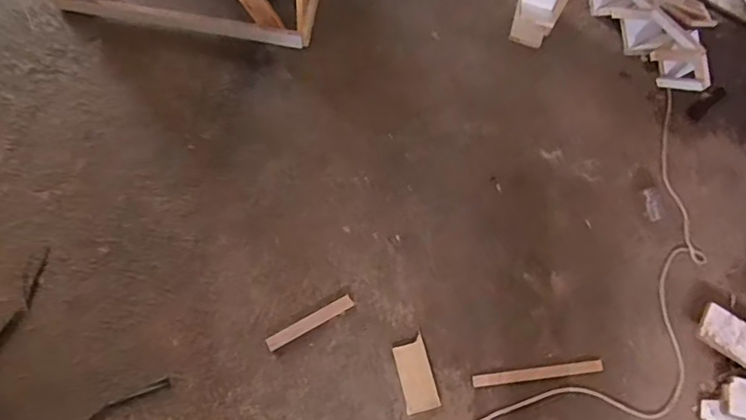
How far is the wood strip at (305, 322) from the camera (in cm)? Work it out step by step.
Edge pixels: (267, 346), (351, 299)
Physical size ≈ 24.1 cm
Size in the image = √((351 - 267)² + (346 - 299)²) = 96 px
Focal length ≈ 530 px
Distance = focal length × physical size / size in the image = 530 × 24.1 / 96 = 133.1 cm
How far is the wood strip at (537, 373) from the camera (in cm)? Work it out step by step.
Edge pixels: (472, 382), (602, 365)
Physical size ≈ 32.7 cm
Size in the image = √((602 - 472)² + (382 - 365)²) = 131 px
Distance = focal length × physical size / size in the image = 530 × 32.7 / 131 = 132.3 cm
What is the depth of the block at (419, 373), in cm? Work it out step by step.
Edge pixels: (418, 331), (439, 407)
Physical size ≈ 19.4 cm
Size in the image = √((439 - 418)² + (407 - 331)²) = 79 px
Distance = focal length × physical size / size in the image = 530 × 19.4 / 79 = 130.2 cm
